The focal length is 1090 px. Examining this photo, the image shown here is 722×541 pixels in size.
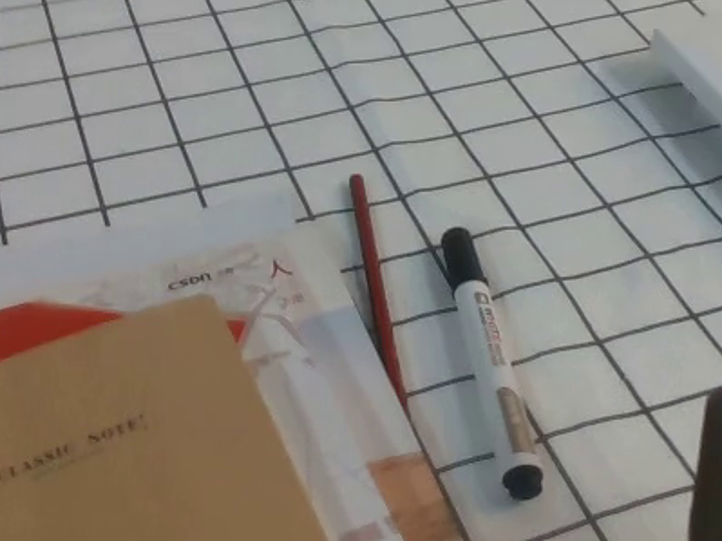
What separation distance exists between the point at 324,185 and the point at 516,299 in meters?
0.120

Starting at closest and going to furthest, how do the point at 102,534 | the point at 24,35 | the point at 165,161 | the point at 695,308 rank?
the point at 102,534
the point at 695,308
the point at 165,161
the point at 24,35

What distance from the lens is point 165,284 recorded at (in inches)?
18.60

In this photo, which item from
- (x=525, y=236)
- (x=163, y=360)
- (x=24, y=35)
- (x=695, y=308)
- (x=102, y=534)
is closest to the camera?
(x=102, y=534)

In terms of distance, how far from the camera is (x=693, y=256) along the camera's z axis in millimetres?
523

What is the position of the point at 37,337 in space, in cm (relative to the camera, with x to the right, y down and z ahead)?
(-13.1, 2.7, 44.6)

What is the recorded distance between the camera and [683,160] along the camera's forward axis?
0.572 meters

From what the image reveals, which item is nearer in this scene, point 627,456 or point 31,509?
point 31,509

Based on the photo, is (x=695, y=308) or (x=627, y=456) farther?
(x=695, y=308)

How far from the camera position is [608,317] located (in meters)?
0.494

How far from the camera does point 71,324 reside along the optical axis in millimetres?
450

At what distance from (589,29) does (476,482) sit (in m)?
0.338

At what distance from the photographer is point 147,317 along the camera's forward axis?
1.445 ft

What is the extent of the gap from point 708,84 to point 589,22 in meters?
0.116

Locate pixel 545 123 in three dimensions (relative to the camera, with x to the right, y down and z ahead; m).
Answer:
(0.101, -0.080, 0.595)

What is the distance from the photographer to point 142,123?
0.593 m

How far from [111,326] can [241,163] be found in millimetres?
158

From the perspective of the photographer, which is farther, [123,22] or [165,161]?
[123,22]

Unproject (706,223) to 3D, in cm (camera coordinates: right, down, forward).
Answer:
(17.0, -2.3, 53.8)

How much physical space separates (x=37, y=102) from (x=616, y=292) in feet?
1.081

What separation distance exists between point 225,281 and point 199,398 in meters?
0.074

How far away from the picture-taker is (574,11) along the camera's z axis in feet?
2.220

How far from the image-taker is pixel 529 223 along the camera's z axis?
1.766ft
